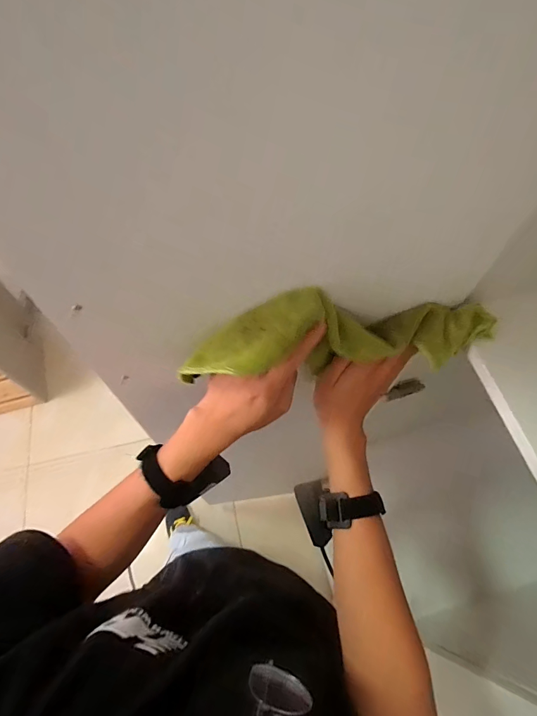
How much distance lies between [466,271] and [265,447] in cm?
97.0

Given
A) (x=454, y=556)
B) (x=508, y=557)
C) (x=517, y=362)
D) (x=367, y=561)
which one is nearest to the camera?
(x=367, y=561)

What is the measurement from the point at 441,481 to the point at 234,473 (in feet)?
2.579

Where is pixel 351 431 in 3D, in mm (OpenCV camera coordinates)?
(91, 80, 403)

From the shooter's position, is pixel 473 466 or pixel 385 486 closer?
pixel 473 466

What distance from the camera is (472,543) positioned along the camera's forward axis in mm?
823

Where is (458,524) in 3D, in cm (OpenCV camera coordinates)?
(44.1, 38.7, 85.1)

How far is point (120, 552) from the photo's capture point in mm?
376

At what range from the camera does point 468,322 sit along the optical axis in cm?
35.6

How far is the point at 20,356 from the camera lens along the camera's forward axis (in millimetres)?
1654

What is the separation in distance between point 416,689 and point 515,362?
1.828 ft

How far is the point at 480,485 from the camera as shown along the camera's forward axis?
83.2cm

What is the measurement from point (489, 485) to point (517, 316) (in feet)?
1.271

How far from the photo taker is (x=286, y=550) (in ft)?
4.470

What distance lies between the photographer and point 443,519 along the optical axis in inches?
34.50

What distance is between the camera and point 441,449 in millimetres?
903

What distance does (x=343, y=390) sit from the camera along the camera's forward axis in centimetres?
39.6

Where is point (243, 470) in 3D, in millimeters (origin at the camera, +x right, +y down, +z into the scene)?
(-98, 440, 1437)

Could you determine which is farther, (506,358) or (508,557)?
(508,557)

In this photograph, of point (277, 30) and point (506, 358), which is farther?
point (506, 358)

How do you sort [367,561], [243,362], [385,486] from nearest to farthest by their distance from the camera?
[243,362], [367,561], [385,486]

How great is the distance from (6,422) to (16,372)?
231 mm

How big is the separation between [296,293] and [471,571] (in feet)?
2.771
